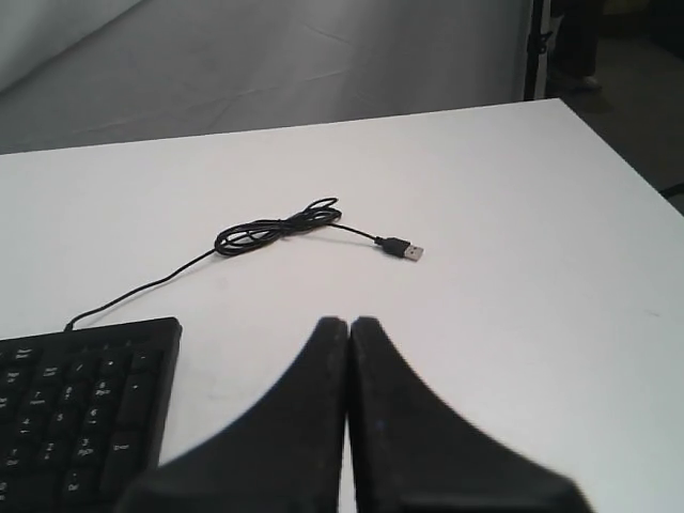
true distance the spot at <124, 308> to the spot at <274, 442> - 38.2 centimeters.
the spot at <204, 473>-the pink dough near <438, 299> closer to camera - No pink dough in view.
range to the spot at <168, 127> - 110.6 centimeters.
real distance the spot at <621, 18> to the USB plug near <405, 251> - 305.7 centimeters.
